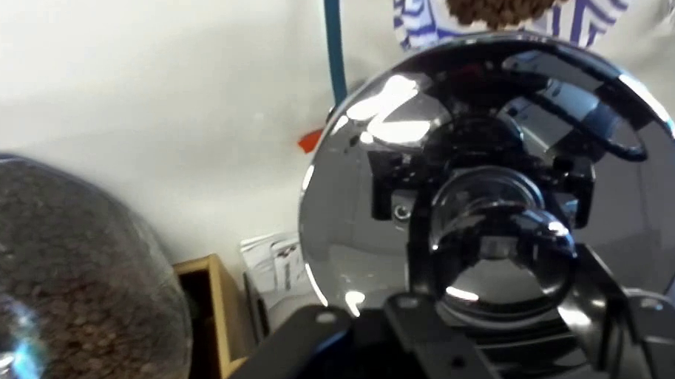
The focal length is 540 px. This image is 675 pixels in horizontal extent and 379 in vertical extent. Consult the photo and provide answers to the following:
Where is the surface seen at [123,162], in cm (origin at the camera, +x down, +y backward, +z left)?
(-1.8, -40.6, 15.1)

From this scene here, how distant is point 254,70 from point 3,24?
0.430 ft

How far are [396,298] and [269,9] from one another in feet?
0.804

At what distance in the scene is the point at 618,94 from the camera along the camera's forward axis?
168 millimetres

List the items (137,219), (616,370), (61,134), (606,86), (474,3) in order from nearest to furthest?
(616,370) → (606,86) → (474,3) → (61,134) → (137,219)

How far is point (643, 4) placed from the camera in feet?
1.266

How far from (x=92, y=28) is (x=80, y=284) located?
0.499 feet

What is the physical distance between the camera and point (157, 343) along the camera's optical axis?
384mm

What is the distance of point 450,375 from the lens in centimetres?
8.9

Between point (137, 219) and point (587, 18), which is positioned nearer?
point (587, 18)

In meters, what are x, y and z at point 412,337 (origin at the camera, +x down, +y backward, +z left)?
(0.029, -0.104, -0.015)

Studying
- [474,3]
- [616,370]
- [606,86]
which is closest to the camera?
[616,370]

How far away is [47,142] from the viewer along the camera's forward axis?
37.5cm

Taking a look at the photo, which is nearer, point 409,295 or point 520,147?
point 409,295

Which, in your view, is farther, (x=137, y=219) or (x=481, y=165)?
(x=137, y=219)

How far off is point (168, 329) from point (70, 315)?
0.078m

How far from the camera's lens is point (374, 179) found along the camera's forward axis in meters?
0.186

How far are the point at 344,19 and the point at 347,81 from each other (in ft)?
0.174

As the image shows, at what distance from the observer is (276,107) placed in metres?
0.392

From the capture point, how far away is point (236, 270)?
564 mm

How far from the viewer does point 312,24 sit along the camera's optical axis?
34.1cm

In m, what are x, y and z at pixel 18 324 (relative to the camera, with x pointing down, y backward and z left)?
(0.074, -0.312, 0.173)
